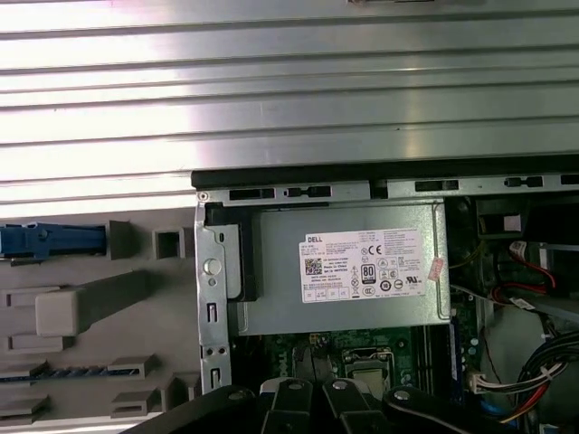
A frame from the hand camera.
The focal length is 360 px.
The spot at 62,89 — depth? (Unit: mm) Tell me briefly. Close to 379 mm.
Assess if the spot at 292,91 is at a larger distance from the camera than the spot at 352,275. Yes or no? yes
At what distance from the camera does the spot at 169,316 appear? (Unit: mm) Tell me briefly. Somewhere near 369 mm.
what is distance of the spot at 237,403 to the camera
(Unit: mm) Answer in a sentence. The depth is 100 mm.
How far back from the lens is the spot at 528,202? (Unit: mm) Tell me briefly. Close to 227 mm.
